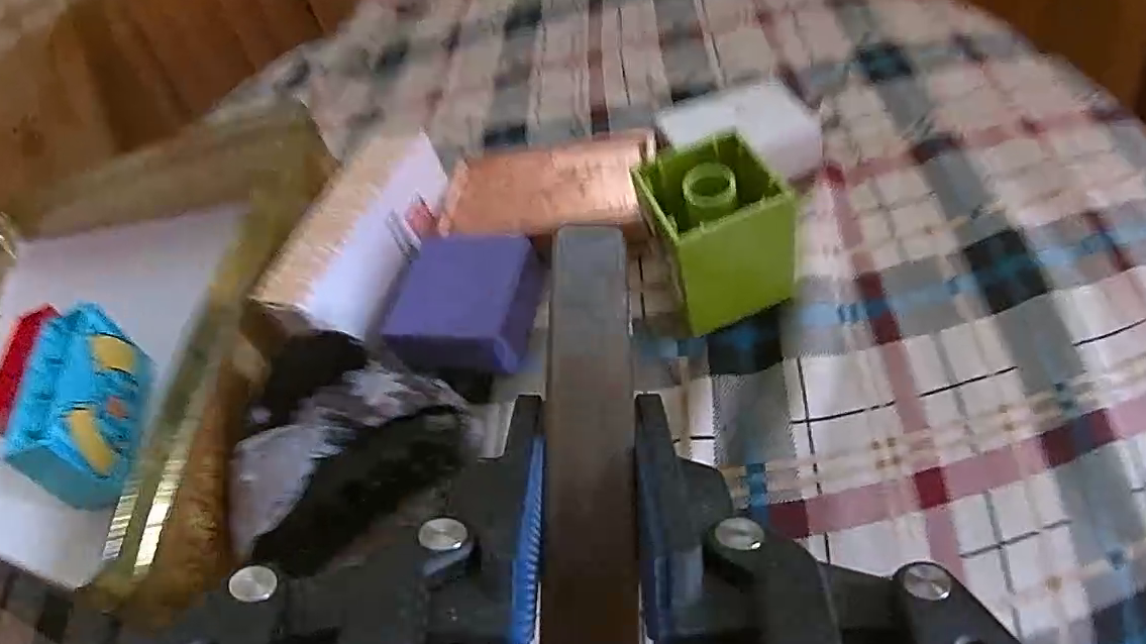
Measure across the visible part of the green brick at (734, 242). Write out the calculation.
True size ≈ 4.9 cm
Endpoints: (696, 141), (761, 313)
Size in the image = √((761 − 696)² + (313 − 141)²) = 184 px
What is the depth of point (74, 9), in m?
0.81
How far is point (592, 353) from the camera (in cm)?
11.3
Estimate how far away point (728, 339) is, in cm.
16.3
